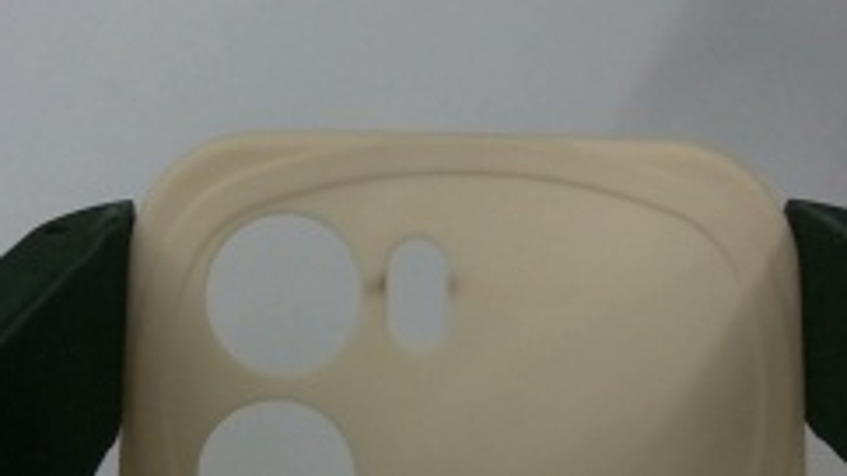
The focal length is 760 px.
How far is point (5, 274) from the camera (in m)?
0.07
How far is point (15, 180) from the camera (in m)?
0.28
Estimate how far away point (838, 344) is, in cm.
8.0
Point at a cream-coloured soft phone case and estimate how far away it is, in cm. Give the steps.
Location: (544, 404)
Edges: (127, 369), (799, 369)
Apparent size = 799 - 127 = 672 px
Actual size ≈ 7.5 cm
Depth = focal length * actual size / apparent size = 760 * 7.5 / 672 = 8.5 cm
